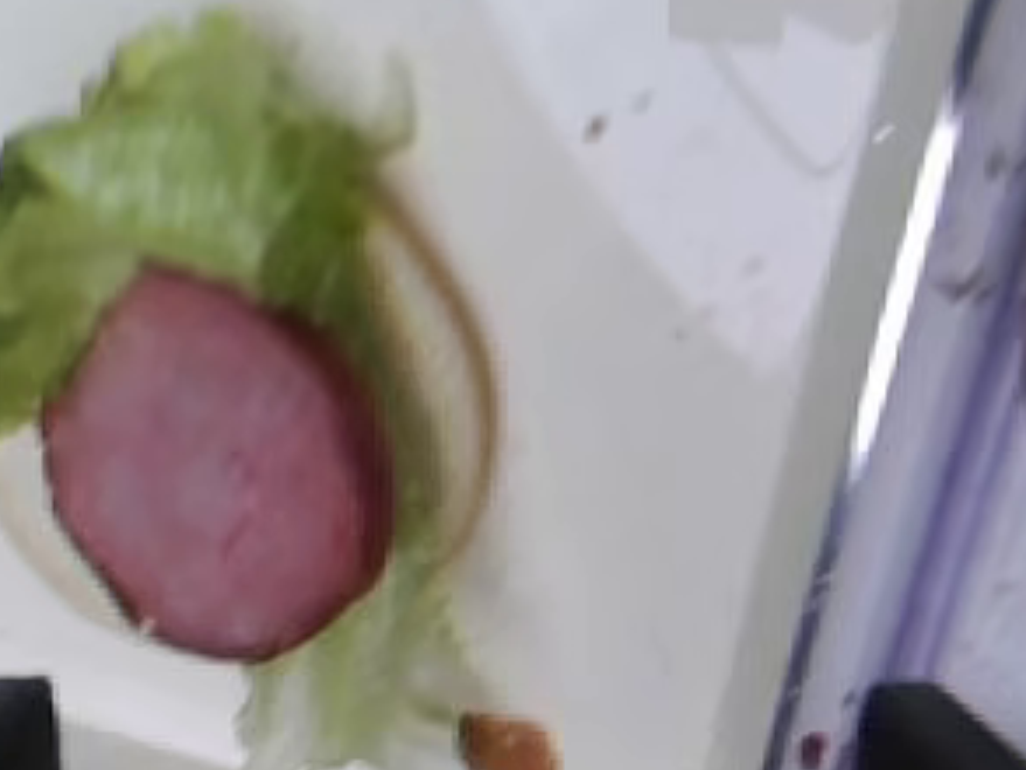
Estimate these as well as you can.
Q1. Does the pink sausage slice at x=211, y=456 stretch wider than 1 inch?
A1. yes

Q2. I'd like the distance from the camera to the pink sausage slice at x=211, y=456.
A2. approximately 9.5 inches

